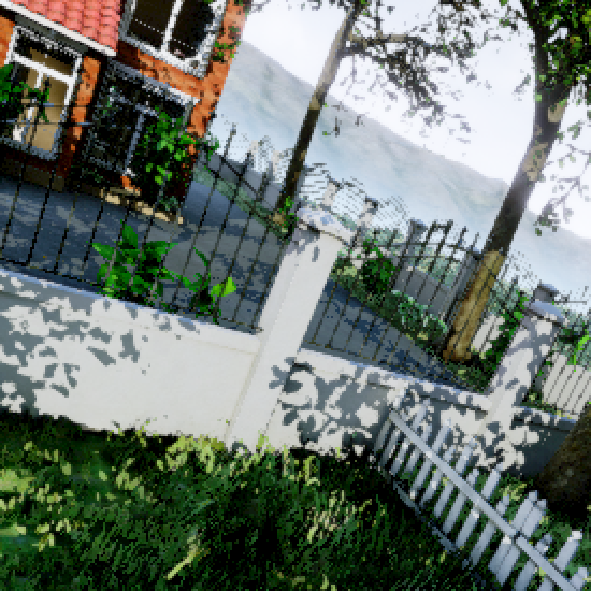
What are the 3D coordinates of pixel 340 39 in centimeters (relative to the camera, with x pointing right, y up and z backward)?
(182, 876, -2592)

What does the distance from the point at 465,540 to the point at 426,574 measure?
0.84m

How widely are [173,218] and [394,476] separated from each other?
13.2 metres

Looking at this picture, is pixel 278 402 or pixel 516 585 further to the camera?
pixel 278 402

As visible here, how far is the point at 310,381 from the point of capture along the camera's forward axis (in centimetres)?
730

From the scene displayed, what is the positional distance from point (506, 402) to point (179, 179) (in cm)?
1244

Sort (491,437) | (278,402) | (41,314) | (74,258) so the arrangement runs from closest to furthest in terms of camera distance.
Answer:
(41,314)
(278,402)
(491,437)
(74,258)

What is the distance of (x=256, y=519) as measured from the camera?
5718 millimetres

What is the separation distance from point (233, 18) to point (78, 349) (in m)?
14.8

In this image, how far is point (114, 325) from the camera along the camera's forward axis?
6377 millimetres

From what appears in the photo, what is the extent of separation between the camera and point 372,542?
19.9 feet

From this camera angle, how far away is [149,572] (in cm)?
482

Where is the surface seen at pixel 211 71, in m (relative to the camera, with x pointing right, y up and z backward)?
(-1.98, 5.58, -19.42)

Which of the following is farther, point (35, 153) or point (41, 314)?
point (35, 153)

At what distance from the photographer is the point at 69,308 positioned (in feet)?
20.3

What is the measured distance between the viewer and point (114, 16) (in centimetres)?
1669

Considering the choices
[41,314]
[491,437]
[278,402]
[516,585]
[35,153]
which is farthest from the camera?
[35,153]

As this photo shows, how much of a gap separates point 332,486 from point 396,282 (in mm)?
16713

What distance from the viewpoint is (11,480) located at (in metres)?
5.45

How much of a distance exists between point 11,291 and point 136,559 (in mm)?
2471

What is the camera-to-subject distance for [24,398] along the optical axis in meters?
6.30

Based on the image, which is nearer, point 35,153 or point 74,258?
point 74,258

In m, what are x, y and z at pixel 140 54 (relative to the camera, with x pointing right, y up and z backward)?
(-3.59, 5.68, -18.72)
